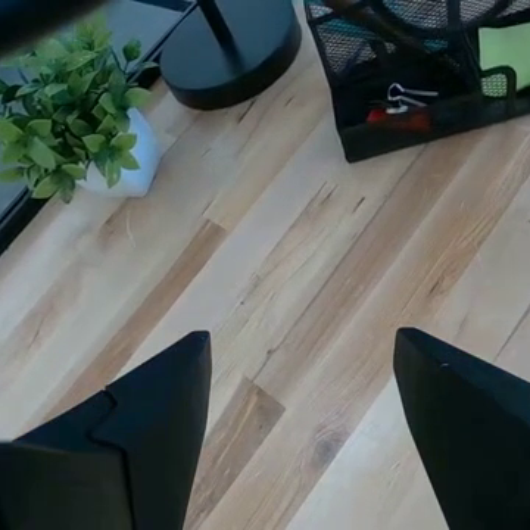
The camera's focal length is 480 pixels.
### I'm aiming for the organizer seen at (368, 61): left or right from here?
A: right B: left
A

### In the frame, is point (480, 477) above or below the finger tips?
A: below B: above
A

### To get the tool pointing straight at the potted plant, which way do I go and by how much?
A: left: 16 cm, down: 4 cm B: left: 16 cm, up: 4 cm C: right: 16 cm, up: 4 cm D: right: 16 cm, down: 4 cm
B

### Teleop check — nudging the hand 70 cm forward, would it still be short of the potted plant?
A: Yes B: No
B

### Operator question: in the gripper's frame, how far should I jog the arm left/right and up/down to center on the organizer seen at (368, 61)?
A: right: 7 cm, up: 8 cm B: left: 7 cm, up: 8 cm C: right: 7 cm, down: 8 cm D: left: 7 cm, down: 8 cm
A

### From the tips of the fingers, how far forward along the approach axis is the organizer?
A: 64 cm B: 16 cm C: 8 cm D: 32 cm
D

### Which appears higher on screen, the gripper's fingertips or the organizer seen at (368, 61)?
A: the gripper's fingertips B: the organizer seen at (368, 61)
B

